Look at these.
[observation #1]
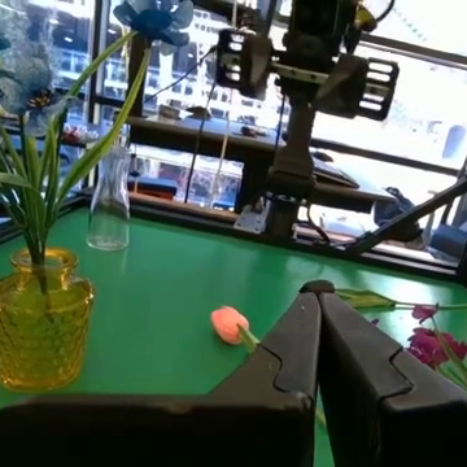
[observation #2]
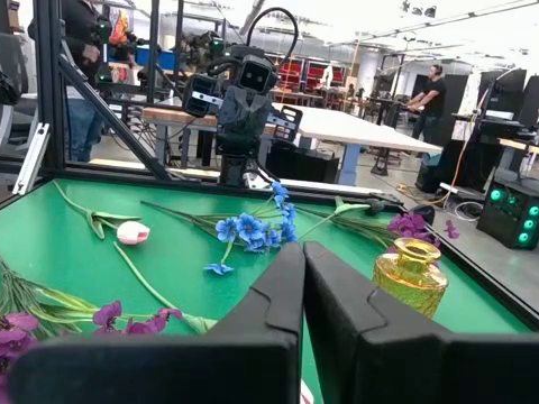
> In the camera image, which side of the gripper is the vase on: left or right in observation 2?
right
